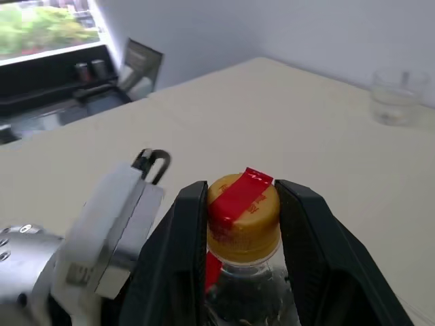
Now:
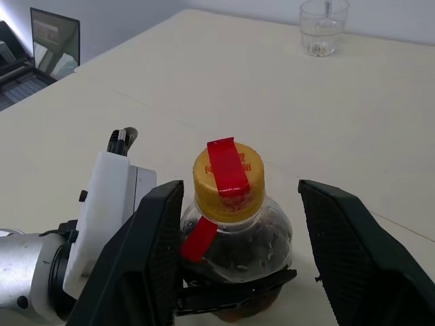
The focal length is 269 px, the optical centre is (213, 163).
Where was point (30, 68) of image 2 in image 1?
[112, 86]
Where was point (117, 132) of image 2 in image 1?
moved
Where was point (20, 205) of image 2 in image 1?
[66, 206]
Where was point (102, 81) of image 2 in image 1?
[167, 109]
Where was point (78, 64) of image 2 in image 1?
[152, 90]
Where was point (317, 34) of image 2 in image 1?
[389, 102]
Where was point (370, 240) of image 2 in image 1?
on the gripper
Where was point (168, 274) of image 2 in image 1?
on the gripper
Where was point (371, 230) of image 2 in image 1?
on the gripper
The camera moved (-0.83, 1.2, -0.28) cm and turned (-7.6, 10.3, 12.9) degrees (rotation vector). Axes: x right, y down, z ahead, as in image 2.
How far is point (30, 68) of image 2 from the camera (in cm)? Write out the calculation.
In image 1: (112, 86)
Lens distortion: small
Without the rotation = (112, 86) rotated by (7.6, -10.3, -12.9) degrees = (24, 71)
Shift in x = 24 - 30 = -6 px, too small to triangulate
Estimated depth: about 96.6 cm
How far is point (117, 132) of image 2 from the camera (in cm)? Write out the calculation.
In image 1: it moved, so can't triangulate
Estimated depth: about 17.2 cm
